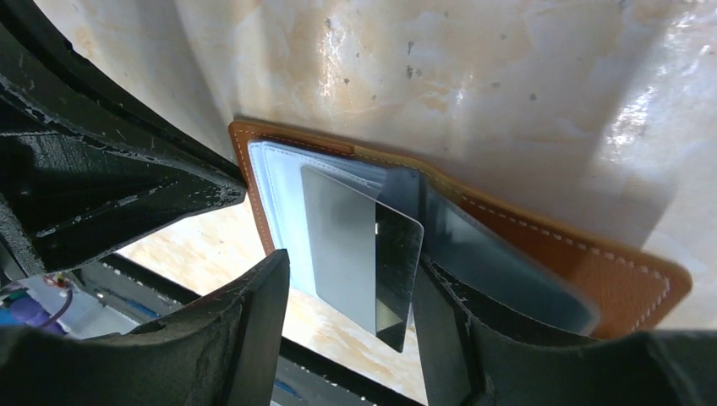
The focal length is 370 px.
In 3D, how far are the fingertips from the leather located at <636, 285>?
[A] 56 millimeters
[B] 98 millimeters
B
